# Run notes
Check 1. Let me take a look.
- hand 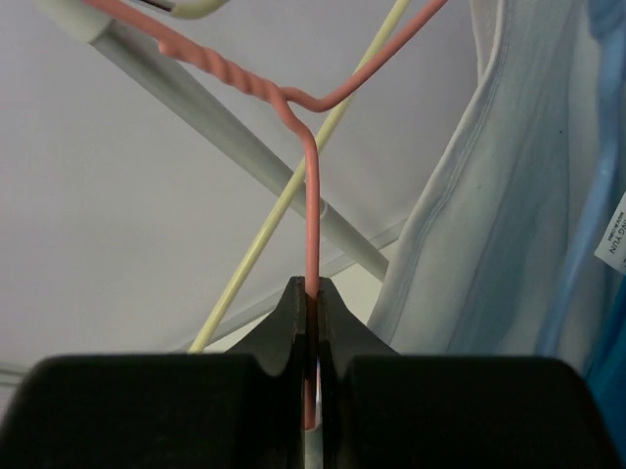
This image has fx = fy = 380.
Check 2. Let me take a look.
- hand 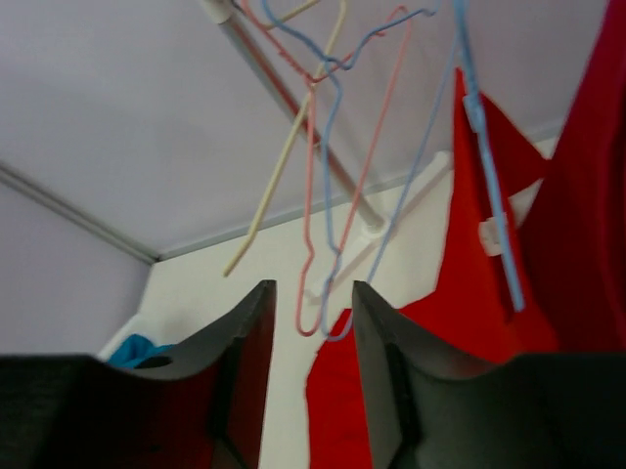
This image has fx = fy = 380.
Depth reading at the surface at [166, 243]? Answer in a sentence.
It's about 101.8 cm away.
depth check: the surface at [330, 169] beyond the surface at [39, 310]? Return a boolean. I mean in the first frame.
false
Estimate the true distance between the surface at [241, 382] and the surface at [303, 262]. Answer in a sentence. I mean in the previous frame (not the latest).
My estimate is 58.6 cm.
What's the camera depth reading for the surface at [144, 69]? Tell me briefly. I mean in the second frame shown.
Estimated at 58.7 cm.
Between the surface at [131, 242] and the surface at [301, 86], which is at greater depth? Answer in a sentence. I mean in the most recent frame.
The surface at [131, 242] is the farther one.
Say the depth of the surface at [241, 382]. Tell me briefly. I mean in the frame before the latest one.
Maybe 3.4 cm.
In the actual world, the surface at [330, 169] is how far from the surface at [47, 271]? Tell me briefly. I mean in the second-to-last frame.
Approximately 39.9 cm.
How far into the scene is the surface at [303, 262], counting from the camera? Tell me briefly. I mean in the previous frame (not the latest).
Around 61.9 cm.
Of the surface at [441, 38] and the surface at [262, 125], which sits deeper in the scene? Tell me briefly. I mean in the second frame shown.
Farther: the surface at [262, 125]
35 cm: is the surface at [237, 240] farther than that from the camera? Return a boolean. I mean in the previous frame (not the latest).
true
